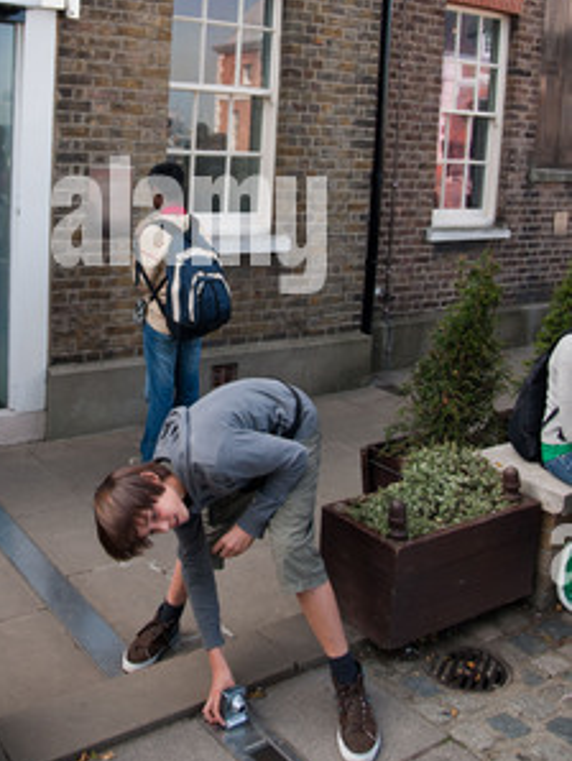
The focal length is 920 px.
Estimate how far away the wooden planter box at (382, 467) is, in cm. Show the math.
Edge pixels: (376, 442), (376, 492)
Real size: about 27.2 cm
Size in pixels = 492 - 442 = 50 px
Depth = focal length * real size / size in pixels = 920 * 27.2 / 50 = 500.5 cm
